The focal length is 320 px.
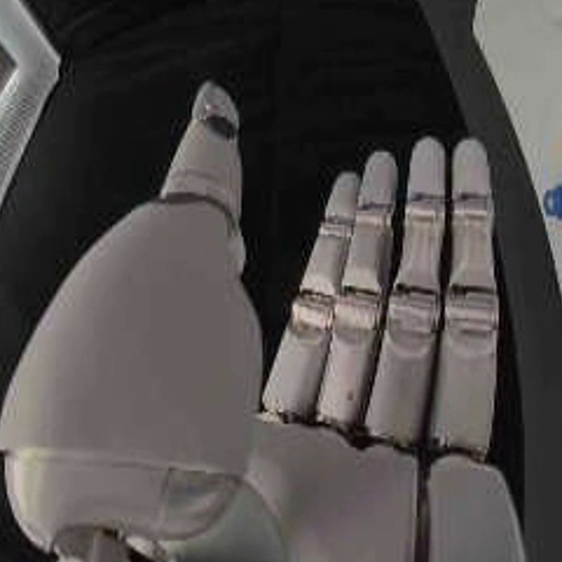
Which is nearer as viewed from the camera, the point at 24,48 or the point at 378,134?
the point at 378,134

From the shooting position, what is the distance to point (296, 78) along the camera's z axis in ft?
3.00

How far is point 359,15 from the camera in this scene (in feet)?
3.07

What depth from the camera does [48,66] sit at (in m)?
1.27

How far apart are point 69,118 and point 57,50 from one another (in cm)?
56.2

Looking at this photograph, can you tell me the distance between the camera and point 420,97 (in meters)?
0.81

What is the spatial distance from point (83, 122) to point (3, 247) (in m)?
0.57

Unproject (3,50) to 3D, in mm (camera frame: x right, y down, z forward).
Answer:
(-1380, -899, 1026)

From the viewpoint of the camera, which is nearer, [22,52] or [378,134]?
[378,134]

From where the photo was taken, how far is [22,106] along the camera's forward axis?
1169mm

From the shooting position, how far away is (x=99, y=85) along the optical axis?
1.16 meters

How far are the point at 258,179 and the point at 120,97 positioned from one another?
0.73 metres

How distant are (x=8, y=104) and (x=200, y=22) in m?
1.04

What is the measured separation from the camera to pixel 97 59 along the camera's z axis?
123.7 centimetres

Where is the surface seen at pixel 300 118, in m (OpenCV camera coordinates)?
(0.062, -0.375, 0.872)

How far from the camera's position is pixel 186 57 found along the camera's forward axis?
3.489 feet

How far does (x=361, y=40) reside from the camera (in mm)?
902

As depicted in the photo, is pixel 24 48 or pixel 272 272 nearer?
pixel 272 272

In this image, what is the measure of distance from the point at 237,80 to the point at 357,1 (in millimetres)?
506

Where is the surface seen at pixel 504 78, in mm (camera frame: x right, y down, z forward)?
(252, -168, 275)

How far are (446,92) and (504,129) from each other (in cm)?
60.4
